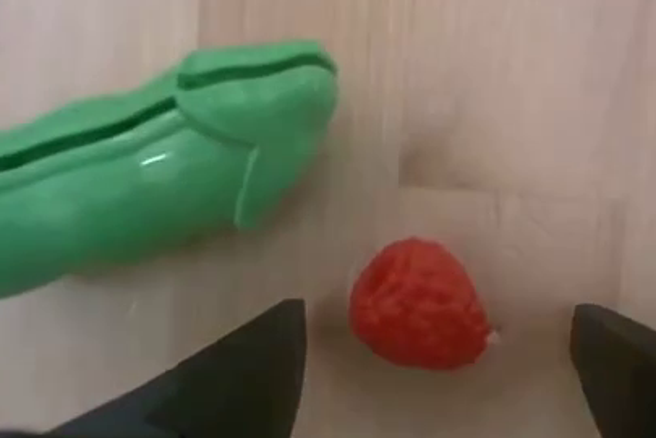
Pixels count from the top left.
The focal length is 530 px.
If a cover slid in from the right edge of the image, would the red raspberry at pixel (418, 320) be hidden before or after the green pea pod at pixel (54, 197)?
Before

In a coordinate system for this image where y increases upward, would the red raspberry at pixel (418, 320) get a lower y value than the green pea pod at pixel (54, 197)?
Yes

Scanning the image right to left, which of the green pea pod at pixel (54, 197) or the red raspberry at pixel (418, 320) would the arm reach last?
The green pea pod

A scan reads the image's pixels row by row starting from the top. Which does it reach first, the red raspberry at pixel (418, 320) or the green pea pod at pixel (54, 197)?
The green pea pod

